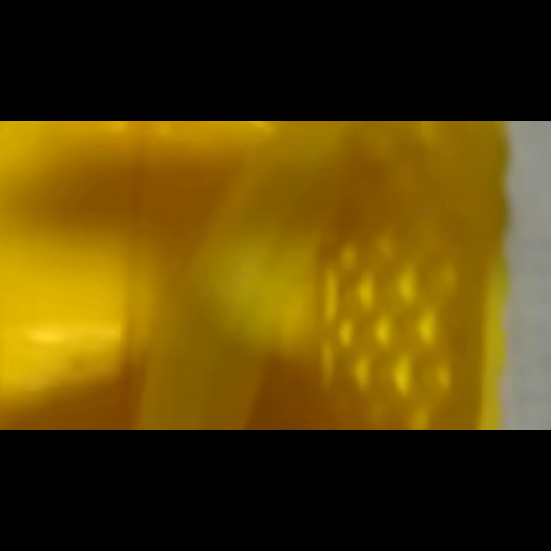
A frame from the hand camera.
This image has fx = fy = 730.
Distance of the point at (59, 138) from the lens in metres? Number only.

0.258

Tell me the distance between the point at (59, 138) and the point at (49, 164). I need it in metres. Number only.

0.010

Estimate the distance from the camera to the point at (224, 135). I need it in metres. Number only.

0.268

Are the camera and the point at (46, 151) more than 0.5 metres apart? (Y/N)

N

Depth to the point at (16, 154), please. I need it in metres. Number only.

0.255

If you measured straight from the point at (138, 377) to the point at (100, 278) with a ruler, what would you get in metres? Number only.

0.038

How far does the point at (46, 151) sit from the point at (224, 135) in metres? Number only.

0.066

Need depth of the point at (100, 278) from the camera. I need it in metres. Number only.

0.258

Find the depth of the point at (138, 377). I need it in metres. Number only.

0.256

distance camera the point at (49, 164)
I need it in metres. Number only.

0.258

